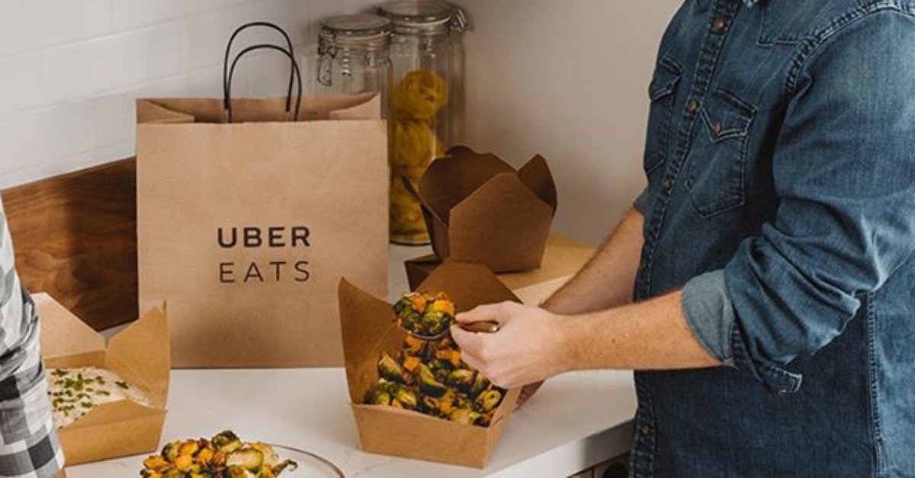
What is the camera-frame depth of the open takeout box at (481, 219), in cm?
264.3
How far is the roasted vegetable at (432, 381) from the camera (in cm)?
217.9
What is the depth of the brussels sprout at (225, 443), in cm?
195.6
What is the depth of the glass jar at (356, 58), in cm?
284.6
